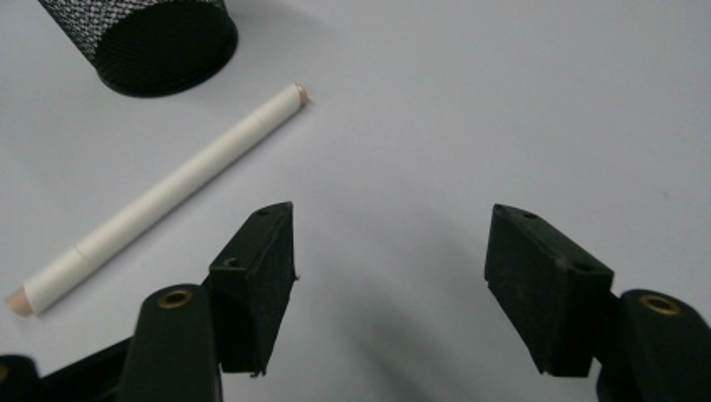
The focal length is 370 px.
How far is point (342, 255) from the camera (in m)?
0.15
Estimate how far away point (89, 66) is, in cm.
21.4
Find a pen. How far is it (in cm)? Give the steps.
Location: (158, 196)
Edges: (150, 189), (168, 214)
Apparent size = √((168 − 150)² + (214 − 189)²) = 31 px
Physical size ≈ 1.3 cm
Depth = focal length × physical size ÷ apparent size = 370 × 1.3 ÷ 31 = 15.5 cm
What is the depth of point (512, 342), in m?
0.13
